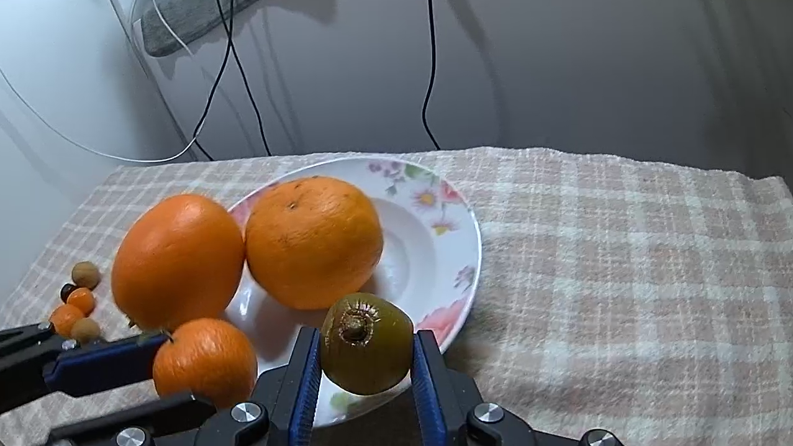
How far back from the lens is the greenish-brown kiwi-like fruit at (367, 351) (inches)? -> About 4.2 in.
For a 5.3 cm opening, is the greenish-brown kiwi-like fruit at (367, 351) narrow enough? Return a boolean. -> True
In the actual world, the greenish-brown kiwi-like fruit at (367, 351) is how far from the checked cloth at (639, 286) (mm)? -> About 156 mm.
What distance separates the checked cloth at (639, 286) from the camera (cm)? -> About 16.3 cm.
